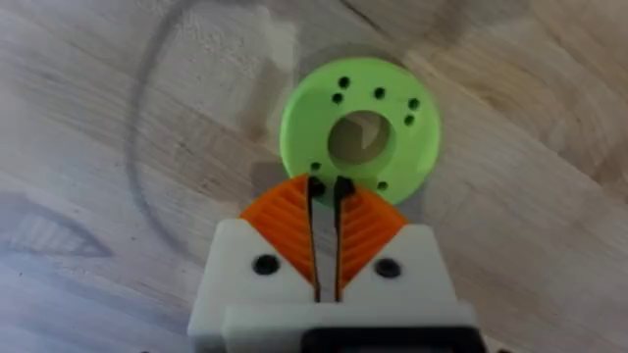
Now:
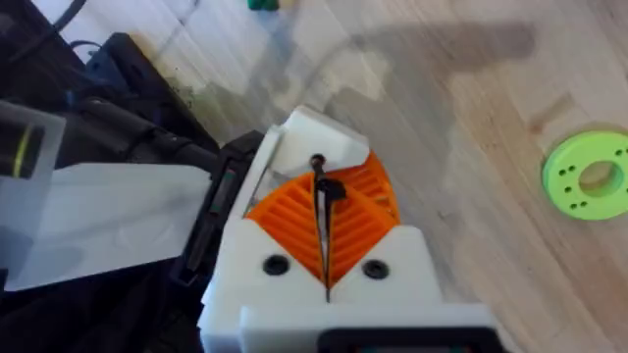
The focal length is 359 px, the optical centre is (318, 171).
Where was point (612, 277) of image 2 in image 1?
[477, 276]
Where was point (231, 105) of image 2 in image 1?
out of view
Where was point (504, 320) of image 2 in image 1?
out of view
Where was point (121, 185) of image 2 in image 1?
out of view
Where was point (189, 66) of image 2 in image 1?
out of view
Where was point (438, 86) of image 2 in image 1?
[69, 131]
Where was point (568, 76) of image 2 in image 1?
[251, 35]
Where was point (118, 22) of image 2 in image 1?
out of view
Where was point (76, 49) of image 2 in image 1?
out of view
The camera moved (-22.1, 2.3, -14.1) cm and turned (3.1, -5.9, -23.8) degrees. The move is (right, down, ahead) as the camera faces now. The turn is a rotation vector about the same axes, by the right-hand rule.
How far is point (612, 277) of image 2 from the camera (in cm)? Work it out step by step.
Match in image 1: (477, 276)
Lens distortion: small
With the camera's turn undone = (477, 276) rotated by (-3.1, 5.9, 23.8) degrees = (461, 370)
Disparity in x = 461 - 612 = -151 px
Pixels from centre = 461 - 318 = 143 px
Depth = (focal length · move right - pixels from centre · move ahead) / disparity = (359 · (-22.1) - 143 · (-14.1)) / (-151) = (-7933.9 - (-2016.3)) / (-151) = -5917.6 / (-151) = 39.2 cm
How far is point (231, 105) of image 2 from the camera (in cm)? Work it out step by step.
Match in image 1: out of view, so can't triangulate
Depth ≈ 40.6 cm
